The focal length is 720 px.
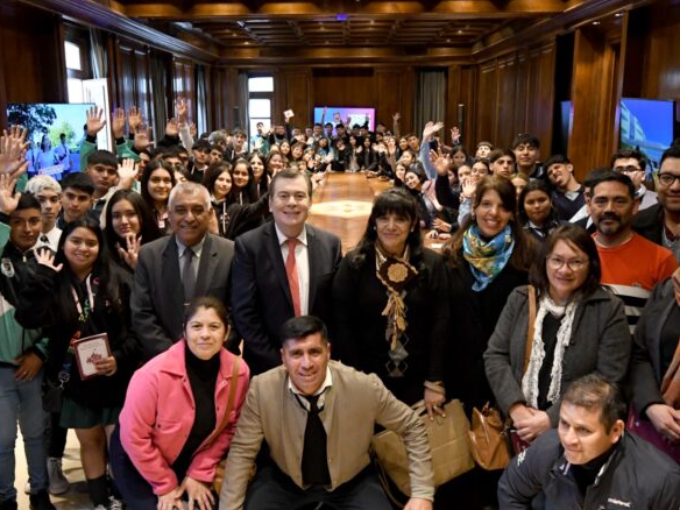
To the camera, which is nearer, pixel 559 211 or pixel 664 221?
pixel 664 221

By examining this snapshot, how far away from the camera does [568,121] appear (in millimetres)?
10380

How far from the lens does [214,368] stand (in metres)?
2.77

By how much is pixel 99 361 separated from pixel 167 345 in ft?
0.99

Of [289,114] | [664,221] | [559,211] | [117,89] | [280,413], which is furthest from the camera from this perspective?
[289,114]

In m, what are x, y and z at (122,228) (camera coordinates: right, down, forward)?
(-1.02, -0.12, 3.35)

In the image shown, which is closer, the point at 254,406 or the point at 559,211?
the point at 254,406

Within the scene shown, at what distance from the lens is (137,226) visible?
3.40 m

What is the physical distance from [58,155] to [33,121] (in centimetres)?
39

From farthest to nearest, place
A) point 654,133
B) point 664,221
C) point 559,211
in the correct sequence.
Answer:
point 654,133 > point 559,211 > point 664,221

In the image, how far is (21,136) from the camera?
12.6 ft

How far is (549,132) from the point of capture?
1133 cm

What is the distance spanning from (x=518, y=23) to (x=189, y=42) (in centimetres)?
648

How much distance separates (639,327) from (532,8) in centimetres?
826

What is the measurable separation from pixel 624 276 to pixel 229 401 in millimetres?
1640

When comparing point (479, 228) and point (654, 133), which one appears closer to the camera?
point (479, 228)

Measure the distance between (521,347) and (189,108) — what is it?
544 inches

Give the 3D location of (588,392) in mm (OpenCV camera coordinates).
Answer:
(750, 418, 2170)

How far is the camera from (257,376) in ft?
8.88

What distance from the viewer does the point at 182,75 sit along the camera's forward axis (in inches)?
582

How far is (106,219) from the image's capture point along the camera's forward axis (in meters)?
3.42

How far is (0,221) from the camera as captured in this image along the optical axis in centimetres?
298

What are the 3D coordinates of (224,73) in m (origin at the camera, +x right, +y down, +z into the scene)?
(-3.05, -4.73, 19.06)
